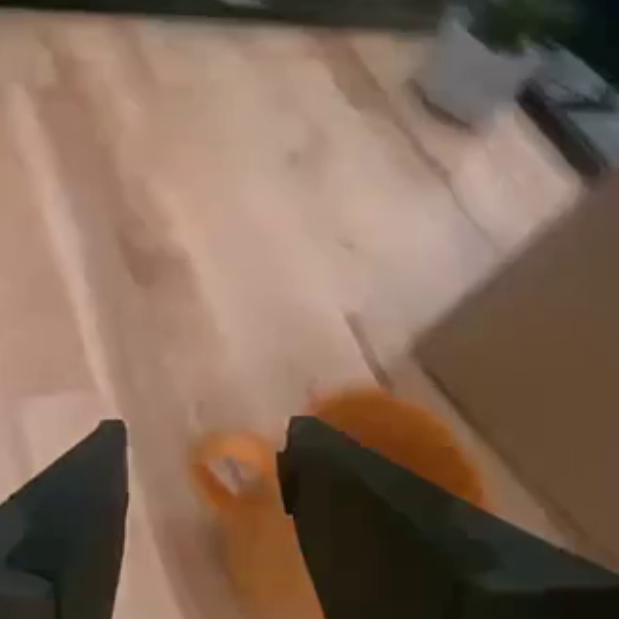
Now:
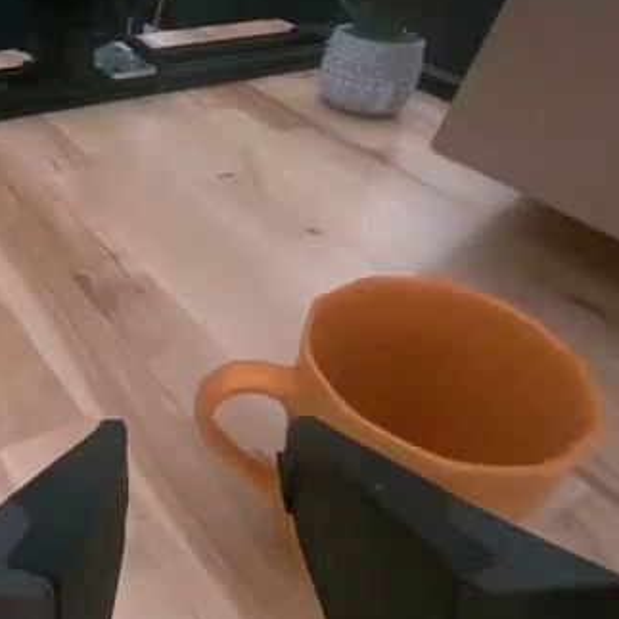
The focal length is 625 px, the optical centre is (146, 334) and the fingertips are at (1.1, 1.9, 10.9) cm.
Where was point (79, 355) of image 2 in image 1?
[105, 320]
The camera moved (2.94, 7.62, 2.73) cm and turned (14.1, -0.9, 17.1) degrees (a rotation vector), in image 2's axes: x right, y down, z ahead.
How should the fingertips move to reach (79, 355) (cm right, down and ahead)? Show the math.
In image 1: (105, 320)
Lens distortion: small
With the camera's turn undone = (105, 320) rotated by (-14.1, 0.9, -17.1) degrees = (135, 486)
Parallax in y = 486 - 355 = 131 px
Pixels from centre = 486 - 334 = 152 px
Depth = (focal length * move down - pixels from centre * move ahead) / parallax = (625 * 7.62 - 152 * 2.73) / 131 = (4762.5 - 414.96) / 131 = 4347.54 / 131 = 33.2 cm
Right of the camera = (x - centre x) * depth / focal length = (79 - 146) * 33.2 / 625 = -3.6 cm
Down from the camera = (y - centre y) * depth / focal length = (355 - 334) * 33.2 / 625 = 1.1 cm
From the fingertips = (right, down, depth) - fingertips = (-3.6, 1.1, 33.2) - (1.1, 1.9, 10.9) = (-4.7, -0.8, 22.3) cm
Between the fingers? no
